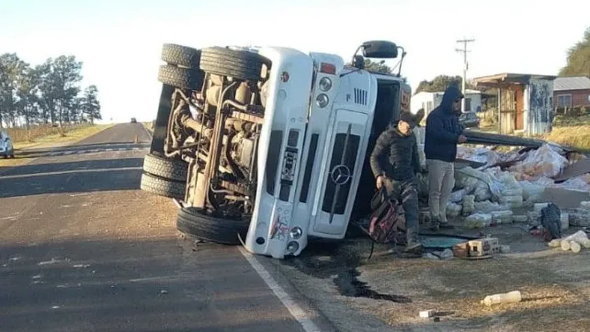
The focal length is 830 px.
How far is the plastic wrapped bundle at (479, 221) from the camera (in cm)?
1136.7
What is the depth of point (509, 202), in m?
12.930
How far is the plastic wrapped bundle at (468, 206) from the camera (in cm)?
1220.3
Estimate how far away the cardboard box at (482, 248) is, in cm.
912.5
